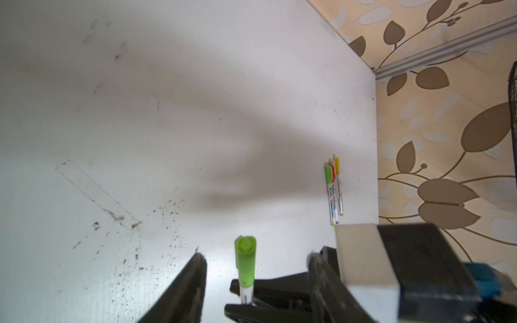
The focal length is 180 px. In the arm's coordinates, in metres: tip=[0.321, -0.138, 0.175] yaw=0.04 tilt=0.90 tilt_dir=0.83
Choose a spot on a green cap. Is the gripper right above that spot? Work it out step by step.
Green cap: at (246, 260)
Where the gripper would land: (169, 219)
Gap right in the image: about -0.002 m
Gap up in the image: about -0.001 m
Image right, in the arm's axes = (cos(yaw), sin(yaw)) = (cos(0.04), sin(0.04)) = (0.999, 0.040)
Image up, in the arm's axes = (-sin(yaw), cos(yaw)) = (-0.040, 0.999)
Move = gap right * image right + gap up * image up = -0.002 * (0.999, 0.040) + (-0.001) * (-0.040, 0.999) = (-0.002, -0.001) m
Goal = tip + move = (0.321, -0.138) + (-0.002, -0.001) = (0.319, -0.139) m
Length of the move = sqrt((-0.002)^2 + (-0.001)^2) = 0.002 m
Lined up (within 0.02 m)? 0.002 < 0.02, so yes
